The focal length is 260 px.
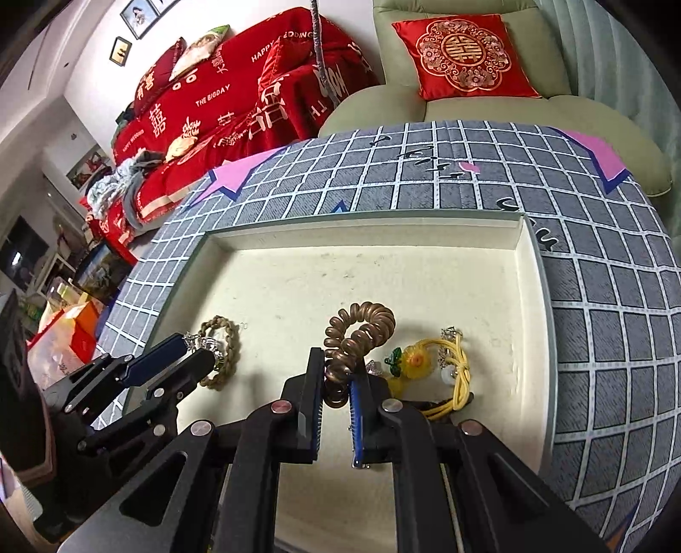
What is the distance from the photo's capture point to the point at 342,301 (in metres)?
0.184

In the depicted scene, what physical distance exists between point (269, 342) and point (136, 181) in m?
1.843

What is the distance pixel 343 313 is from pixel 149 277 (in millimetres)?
351

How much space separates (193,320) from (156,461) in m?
0.204

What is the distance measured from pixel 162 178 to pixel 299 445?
5.252 ft

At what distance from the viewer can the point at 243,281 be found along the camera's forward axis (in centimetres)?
23.3

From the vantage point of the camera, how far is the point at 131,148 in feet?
5.316

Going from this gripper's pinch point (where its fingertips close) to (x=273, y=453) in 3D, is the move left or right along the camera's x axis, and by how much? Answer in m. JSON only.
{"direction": "left", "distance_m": 0.017}

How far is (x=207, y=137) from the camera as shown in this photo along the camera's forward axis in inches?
48.29

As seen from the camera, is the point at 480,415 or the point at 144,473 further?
the point at 480,415

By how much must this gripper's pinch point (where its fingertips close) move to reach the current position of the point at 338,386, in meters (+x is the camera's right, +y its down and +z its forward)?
(0.001, 0.004, -0.023)

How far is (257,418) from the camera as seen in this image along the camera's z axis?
0.071 meters

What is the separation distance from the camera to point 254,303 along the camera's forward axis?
0.213 m

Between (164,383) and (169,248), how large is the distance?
306 millimetres

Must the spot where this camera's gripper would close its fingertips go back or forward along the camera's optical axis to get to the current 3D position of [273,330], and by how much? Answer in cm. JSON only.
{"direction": "forward", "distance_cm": 6.2}

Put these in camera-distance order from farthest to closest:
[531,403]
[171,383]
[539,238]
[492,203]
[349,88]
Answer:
1. [349,88]
2. [492,203]
3. [539,238]
4. [171,383]
5. [531,403]

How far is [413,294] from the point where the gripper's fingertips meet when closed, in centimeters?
7.4

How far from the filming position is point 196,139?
132.9 centimetres

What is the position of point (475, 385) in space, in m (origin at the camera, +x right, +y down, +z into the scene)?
(0.079, 0.053, 0.124)

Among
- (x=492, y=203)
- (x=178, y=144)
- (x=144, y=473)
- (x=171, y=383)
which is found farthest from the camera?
(x=178, y=144)

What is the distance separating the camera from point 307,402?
0.081 metres

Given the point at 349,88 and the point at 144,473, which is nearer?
the point at 144,473

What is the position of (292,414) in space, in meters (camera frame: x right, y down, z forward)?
(-0.013, 0.039, 0.076)

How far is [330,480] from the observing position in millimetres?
121

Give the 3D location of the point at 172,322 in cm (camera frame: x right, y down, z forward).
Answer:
(-15.5, 3.1, 21.7)

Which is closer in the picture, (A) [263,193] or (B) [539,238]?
(B) [539,238]

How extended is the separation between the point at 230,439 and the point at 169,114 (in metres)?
2.150
